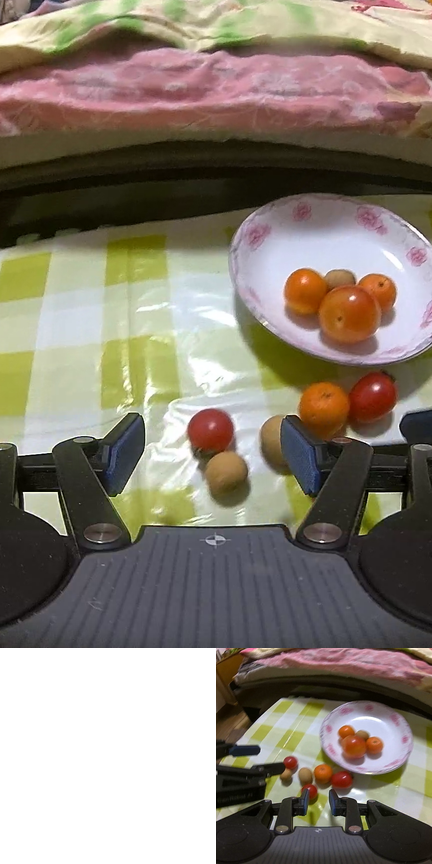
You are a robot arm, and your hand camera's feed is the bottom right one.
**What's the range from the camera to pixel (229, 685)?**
56.8 cm

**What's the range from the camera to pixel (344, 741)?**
21.1 cm

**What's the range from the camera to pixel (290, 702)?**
38.3 cm

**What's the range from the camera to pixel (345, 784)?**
19.3 cm

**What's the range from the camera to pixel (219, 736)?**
92.2 cm

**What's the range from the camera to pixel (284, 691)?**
42.0 cm

